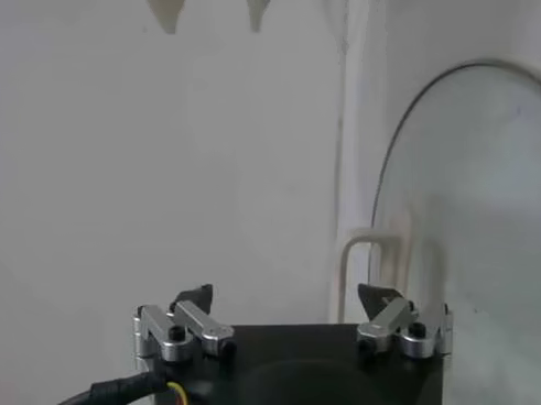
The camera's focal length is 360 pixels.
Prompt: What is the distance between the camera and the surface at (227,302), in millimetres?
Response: About 609 mm

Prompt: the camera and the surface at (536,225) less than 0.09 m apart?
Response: No

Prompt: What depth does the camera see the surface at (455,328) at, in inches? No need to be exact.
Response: About 9 in

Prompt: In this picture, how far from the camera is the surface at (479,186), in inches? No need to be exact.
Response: About 8 in

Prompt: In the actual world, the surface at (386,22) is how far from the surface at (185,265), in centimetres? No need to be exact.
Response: About 45 cm

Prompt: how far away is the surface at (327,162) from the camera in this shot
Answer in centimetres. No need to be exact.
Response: About 59 cm

